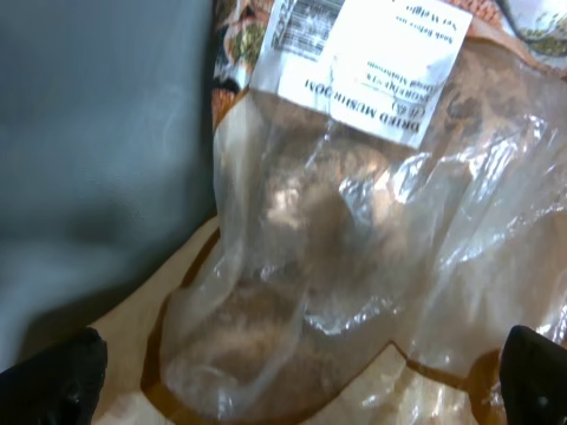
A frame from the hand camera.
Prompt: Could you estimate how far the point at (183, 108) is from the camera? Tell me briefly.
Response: The range from the camera to the point at (183, 108) is 12.4cm.

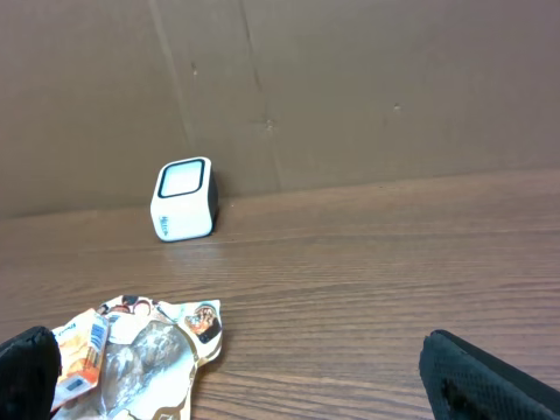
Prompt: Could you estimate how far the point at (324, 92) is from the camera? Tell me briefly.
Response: The range from the camera to the point at (324, 92) is 56.8cm.

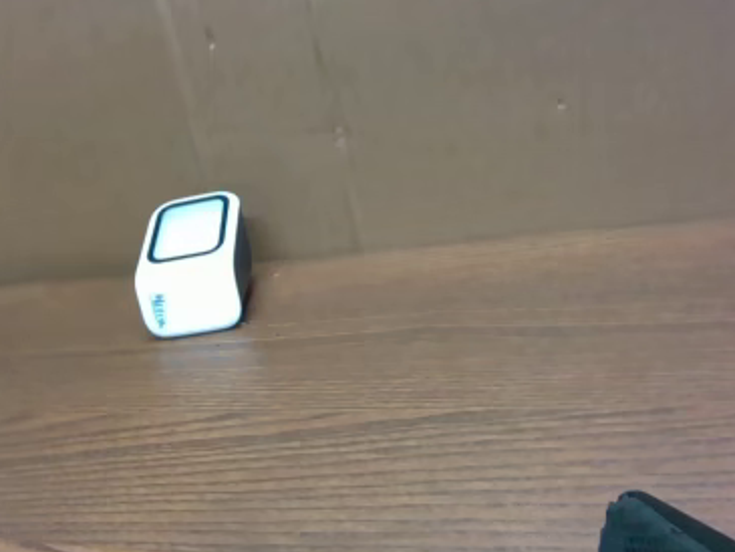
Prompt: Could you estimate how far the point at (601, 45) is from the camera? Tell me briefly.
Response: The range from the camera to the point at (601, 45) is 53.5cm.

